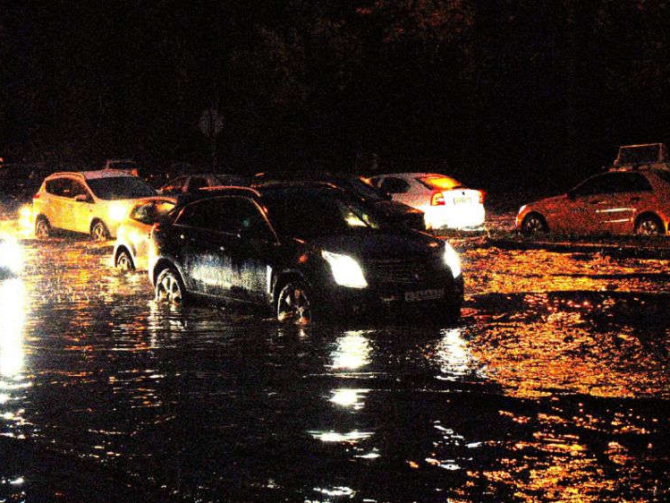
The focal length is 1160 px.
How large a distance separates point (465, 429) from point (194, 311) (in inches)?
280

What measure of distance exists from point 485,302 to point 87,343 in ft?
17.2

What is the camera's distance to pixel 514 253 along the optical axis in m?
21.3

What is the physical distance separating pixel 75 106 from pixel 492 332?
190 feet

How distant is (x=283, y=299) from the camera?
13050mm

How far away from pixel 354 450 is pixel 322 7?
37.2 m

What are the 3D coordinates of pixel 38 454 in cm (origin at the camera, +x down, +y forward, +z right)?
(132, 749, -194)

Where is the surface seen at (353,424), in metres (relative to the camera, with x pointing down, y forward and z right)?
(1.22, 8.17, 0.13)

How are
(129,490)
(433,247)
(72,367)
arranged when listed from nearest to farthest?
(129,490), (72,367), (433,247)

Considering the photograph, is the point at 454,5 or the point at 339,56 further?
the point at 339,56

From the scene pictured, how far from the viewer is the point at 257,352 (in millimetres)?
11433

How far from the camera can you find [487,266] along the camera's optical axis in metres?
19.4

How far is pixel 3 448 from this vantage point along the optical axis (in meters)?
7.66

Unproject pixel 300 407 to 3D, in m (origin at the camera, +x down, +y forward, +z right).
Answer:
(1.19, 8.80, -0.27)

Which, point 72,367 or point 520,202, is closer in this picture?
point 72,367

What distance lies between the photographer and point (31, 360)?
1124 cm

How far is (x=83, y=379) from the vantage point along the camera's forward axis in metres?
10.1

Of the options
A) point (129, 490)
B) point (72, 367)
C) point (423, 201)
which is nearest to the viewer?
point (129, 490)

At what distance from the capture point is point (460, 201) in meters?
26.7

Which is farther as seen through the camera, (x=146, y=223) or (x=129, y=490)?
(x=146, y=223)

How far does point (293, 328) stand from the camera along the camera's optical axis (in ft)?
41.5

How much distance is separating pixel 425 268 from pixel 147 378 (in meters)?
3.82

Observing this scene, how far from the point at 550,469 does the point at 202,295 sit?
8.02 meters
